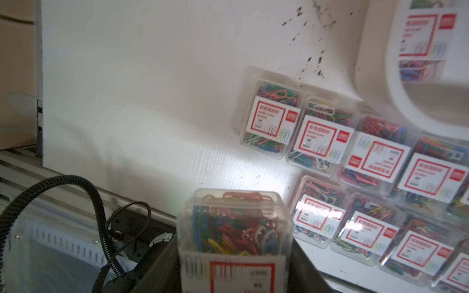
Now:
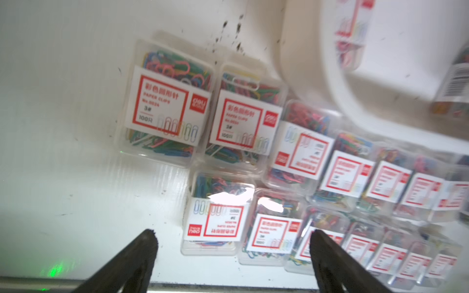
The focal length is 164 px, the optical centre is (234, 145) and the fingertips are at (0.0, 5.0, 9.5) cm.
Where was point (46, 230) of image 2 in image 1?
[192, 191]
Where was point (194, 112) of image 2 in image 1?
[288, 122]
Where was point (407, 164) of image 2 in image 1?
out of view
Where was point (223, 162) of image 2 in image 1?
[299, 165]
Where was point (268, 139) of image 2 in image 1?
[340, 151]
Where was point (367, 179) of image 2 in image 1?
[460, 185]
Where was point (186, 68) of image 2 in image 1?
[284, 94]
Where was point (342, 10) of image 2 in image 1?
[417, 37]
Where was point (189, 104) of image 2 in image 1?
[285, 117]
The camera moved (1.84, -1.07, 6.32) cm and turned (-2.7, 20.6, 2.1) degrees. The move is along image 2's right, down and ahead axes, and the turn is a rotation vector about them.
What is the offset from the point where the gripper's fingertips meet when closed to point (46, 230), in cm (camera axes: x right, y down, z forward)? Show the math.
In image 1: (192, 191)
Lens distortion: small
Corrected for the turn = (192, 191) rotated by (2.7, -20.6, -2.1) degrees = (123, 193)
Shift in x = 123 - 46 = 77 px
Pixels from centre = 123 - 234 = -111 px
Depth = (focal length * move right - pixels from centre * move ahead) / shift = (164 * 1.84 - (-111) * 6.32) / 77 = (301.76 - (-701.52)) / 77 = 1003.28 / 77 = 13.0 cm
Right of the camera: about -15.0 cm
Down from the camera: about 6.3 cm
From the fingertips = (right, down, depth) - fingertips = (-15.0, 6.3, 13.0) - (0.0, 5.0, 9.5) = (-15.0, 1.3, 3.5) cm
Between the fingers? no
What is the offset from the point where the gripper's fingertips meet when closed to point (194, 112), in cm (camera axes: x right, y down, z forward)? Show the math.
In image 1: (288, 122)
Lens distortion: small
Corrected for the turn = (288, 122) rotated by (2.7, -20.6, -2.1) degrees = (226, 114)
Shift in x = 226 - 194 = 32 px
Pixels from centre = 226 - 234 = -8 px
Depth = (focal length * move right - pixels from centre * move ahead) / shift = (164 * 1.84 - (-8) * 6.32) / 32 = (301.76 - (-50.56)) / 32 = 352.32 / 32 = 11.0 cm
Right of the camera = (x - centre x) * depth / focal length = (194 - 234) * 11.0 / 164 = -2.7 cm
Down from the camera = (y - centre y) * depth / focal length = (112 - 145) * 11.0 / 164 = -2.2 cm
From the fingertips = (right, down, depth) - fingertips = (-2.7, -2.2, 11.0) - (0.0, 5.0, 9.5) = (-2.7, -7.2, 1.5) cm
Between the fingers? no
